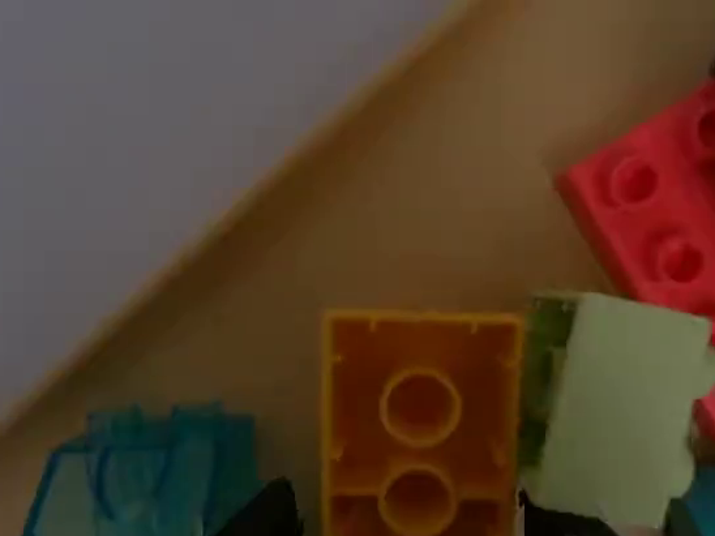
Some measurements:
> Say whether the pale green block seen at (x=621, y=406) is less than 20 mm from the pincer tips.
No.
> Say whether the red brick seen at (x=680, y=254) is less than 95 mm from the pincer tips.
Yes.
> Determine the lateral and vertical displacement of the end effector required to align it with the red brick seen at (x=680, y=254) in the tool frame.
49 mm right, then 42 mm up.
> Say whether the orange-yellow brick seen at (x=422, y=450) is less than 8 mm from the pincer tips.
No.
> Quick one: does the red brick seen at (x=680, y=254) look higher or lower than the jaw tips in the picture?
Higher.
